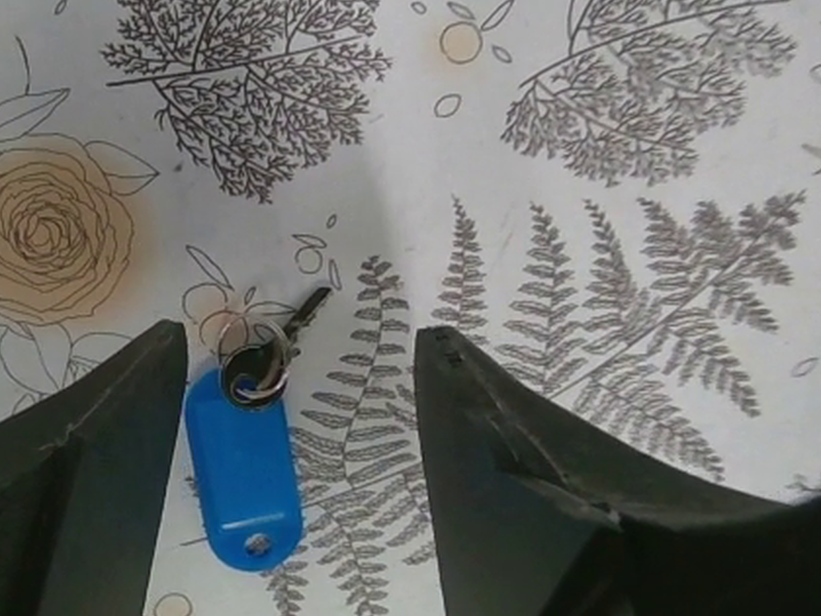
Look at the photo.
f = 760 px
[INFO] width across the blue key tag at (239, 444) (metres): 0.021
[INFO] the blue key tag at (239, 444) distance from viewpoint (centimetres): 16.8
